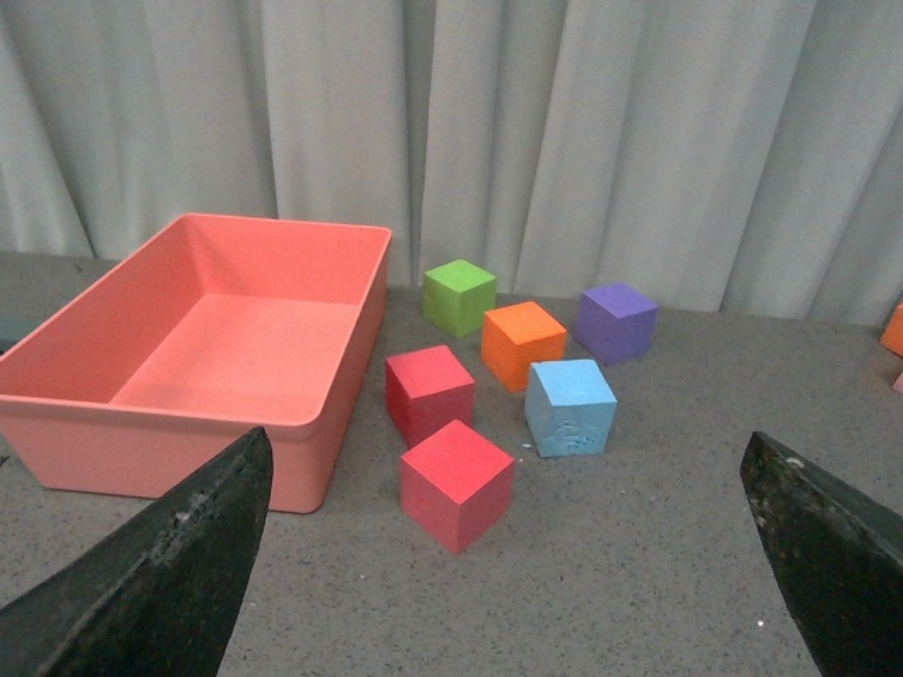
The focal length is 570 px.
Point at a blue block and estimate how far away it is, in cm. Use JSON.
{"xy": [569, 408], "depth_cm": 45.9}
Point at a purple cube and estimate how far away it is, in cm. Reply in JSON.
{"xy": [615, 318], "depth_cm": 57.7}
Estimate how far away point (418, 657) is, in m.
0.340
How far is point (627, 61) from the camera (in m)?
0.558
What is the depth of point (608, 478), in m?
0.473
